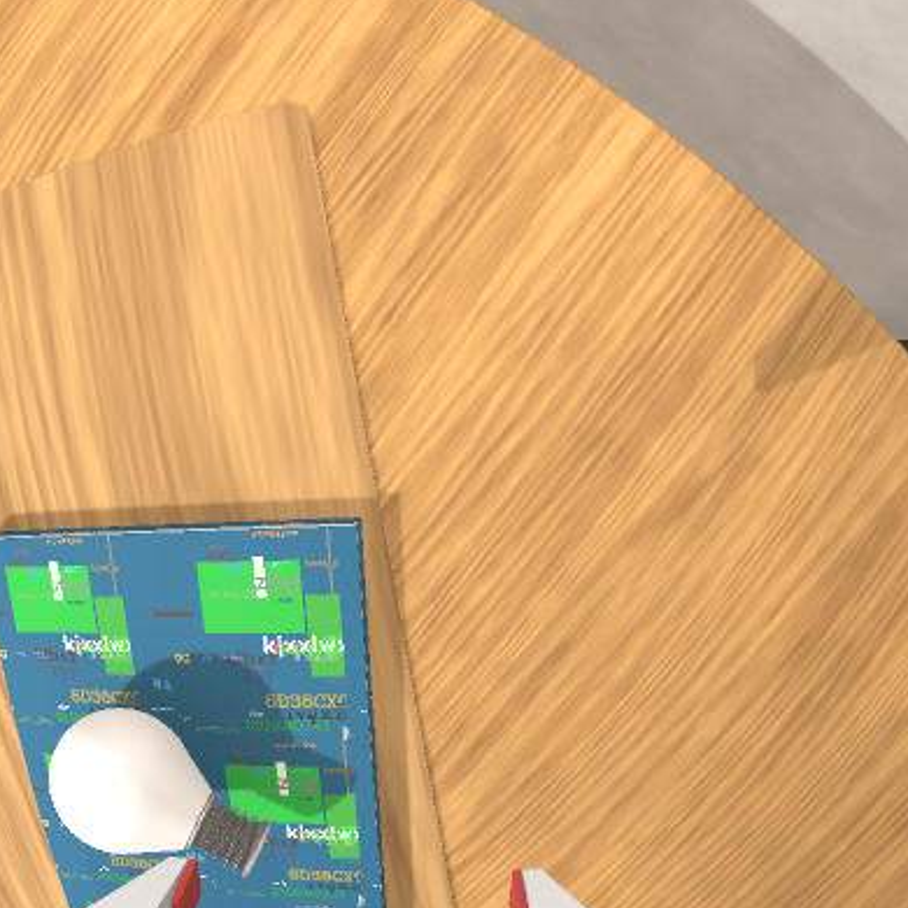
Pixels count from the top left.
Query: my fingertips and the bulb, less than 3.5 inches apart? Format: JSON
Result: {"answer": false}
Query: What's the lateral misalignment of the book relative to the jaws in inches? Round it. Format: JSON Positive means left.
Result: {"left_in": 2}
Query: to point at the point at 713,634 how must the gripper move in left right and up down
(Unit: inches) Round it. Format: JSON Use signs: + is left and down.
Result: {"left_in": -5, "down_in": 0}
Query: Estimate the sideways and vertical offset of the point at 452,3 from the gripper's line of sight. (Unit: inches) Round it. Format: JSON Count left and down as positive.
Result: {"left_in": -1, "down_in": -10}
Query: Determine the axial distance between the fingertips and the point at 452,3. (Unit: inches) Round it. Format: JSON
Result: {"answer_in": 6}
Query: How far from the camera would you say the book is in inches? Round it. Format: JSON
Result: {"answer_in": 11}
